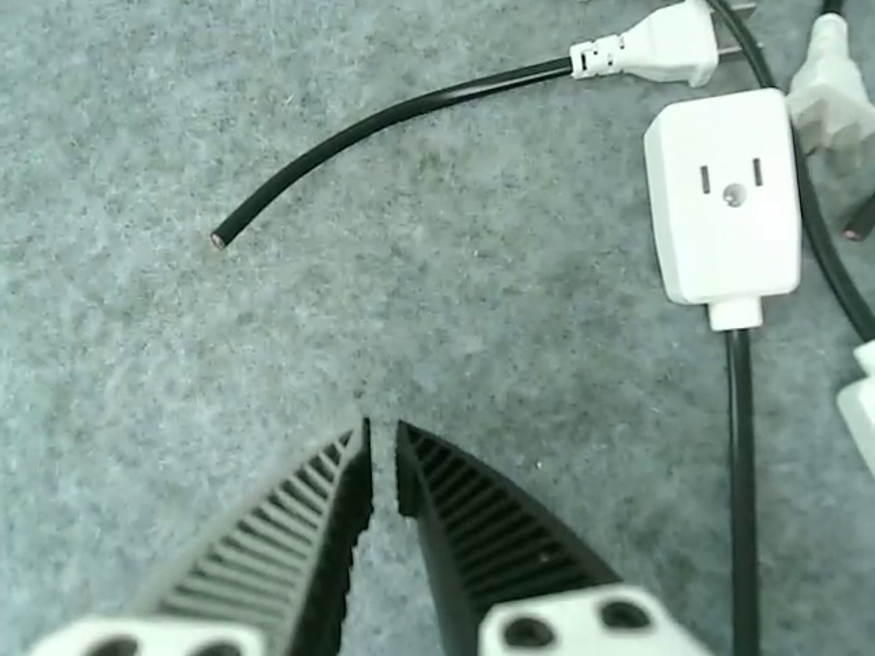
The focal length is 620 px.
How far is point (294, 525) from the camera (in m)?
0.095
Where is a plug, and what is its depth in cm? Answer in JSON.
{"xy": [718, 153], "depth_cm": 15.0}
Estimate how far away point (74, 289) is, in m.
0.195
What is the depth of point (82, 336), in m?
0.190
